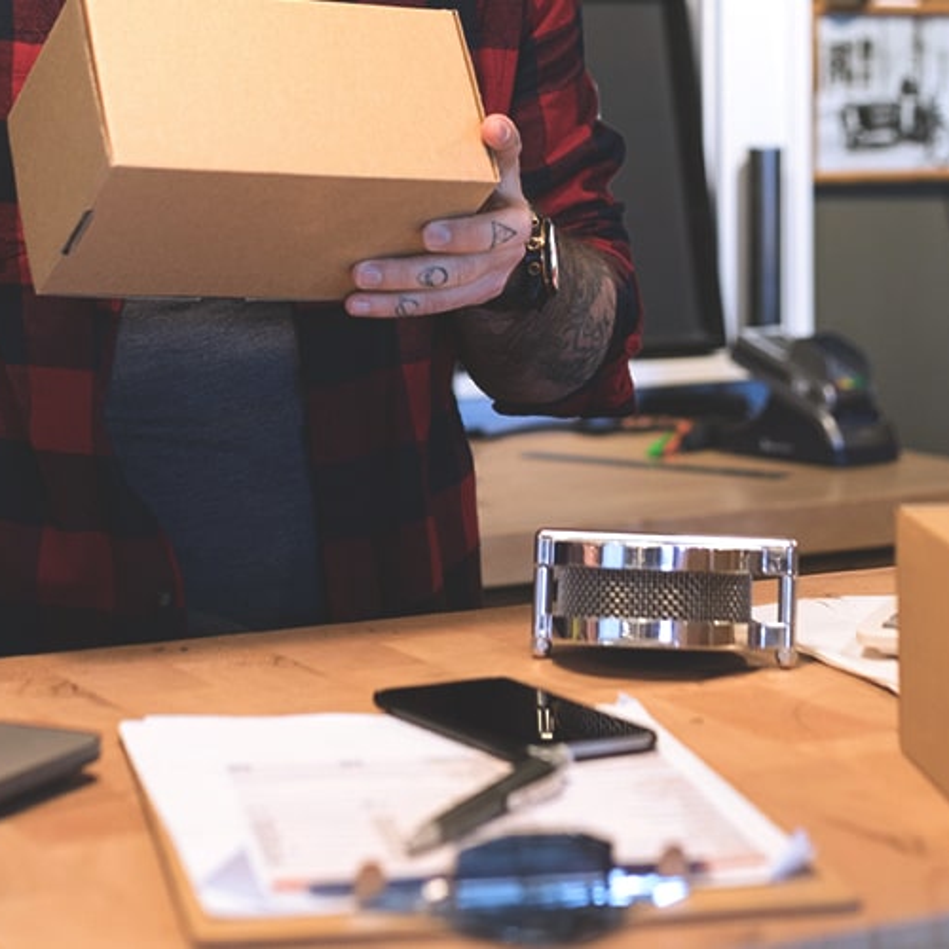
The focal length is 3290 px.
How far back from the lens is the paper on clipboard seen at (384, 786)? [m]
About 1.303 meters from the camera.

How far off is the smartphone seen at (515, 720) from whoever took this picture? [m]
It's 1.409 meters away.

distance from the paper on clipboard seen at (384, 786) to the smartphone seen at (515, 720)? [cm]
My estimate is 12.0 centimeters.

